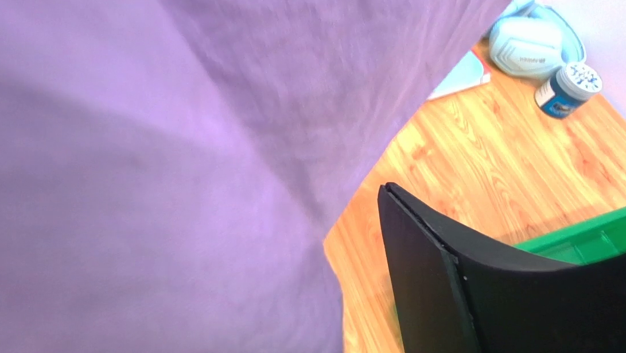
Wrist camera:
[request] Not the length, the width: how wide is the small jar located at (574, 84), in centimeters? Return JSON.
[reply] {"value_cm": 6.5}
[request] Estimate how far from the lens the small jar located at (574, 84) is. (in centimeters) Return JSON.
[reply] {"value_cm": 56.6}
